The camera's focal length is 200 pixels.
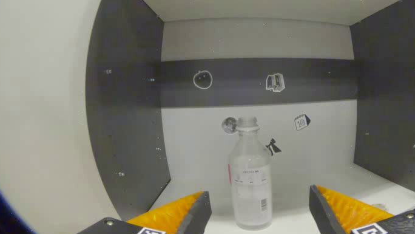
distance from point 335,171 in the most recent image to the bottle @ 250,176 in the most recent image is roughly 343 mm
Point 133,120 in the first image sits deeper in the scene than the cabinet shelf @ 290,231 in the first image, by 85 mm.
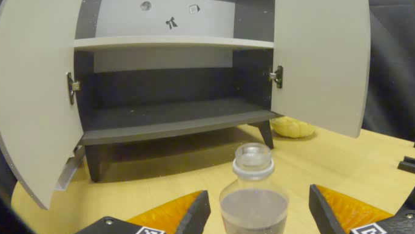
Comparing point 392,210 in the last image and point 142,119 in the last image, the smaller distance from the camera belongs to point 392,210 in the last image.
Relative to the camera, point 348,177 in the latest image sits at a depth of 369 mm.
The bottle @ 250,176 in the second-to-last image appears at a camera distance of 246 mm.
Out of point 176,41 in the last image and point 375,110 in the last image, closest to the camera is point 176,41 in the last image.
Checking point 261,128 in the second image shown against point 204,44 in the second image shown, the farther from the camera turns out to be point 261,128 in the second image shown.
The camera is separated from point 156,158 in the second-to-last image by 420 mm.
